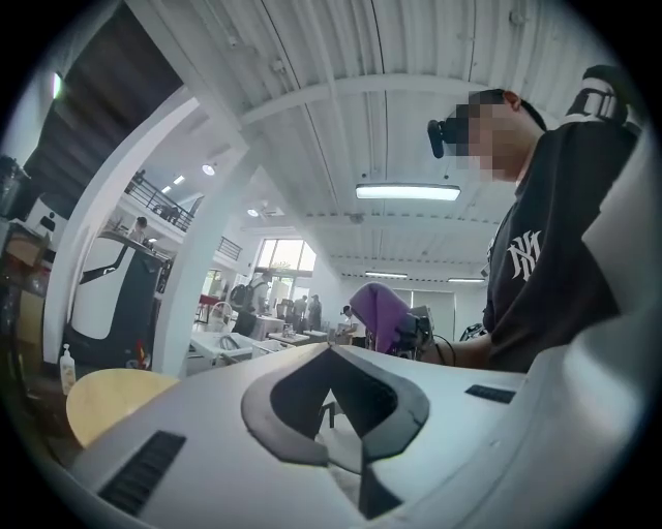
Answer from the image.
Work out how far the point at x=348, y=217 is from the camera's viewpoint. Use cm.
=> about 254.7 centimeters
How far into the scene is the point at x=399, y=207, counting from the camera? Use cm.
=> about 219.0 centimeters
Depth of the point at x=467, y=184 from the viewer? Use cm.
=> about 147.4 centimeters
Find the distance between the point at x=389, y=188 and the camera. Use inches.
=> about 60.0 inches
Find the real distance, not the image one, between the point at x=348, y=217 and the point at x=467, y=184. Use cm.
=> about 179.6 centimeters
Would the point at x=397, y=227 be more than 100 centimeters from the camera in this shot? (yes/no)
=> yes
